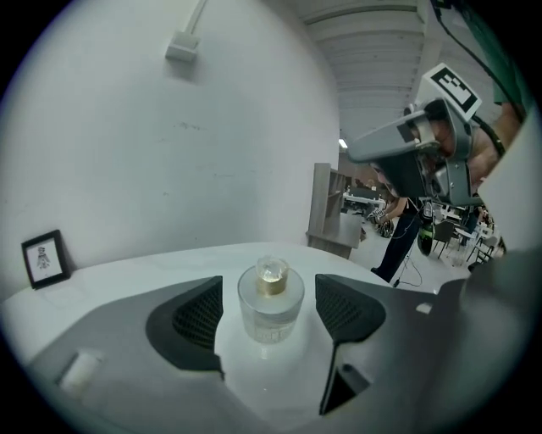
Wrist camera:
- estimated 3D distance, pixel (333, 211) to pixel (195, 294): 178 cm
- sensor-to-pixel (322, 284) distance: 8 cm
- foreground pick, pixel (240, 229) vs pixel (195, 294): pixel (195, 294)
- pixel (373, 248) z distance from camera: 209 cm
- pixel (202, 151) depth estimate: 34 cm
